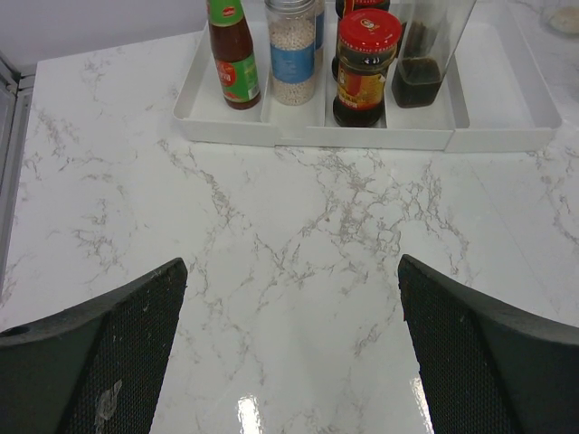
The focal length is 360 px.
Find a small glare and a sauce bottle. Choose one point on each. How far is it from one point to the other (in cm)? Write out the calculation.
Small glare: pixel (248, 410), depth ≈ 33.6 cm
Sauce bottle: pixel (232, 42), depth ≈ 41.8 cm
Gap across the image ≈ 39.4 cm
Depth gap = 41.8 - 33.6 = 8.2 cm
Total distance = √(gap across the image² + depth gap²) = √(39.4² + 8.2²) = 40.2 cm
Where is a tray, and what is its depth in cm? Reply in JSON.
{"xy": [493, 106], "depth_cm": 49.6}
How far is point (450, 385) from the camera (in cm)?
9.7
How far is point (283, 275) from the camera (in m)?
0.40
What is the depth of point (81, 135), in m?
0.51
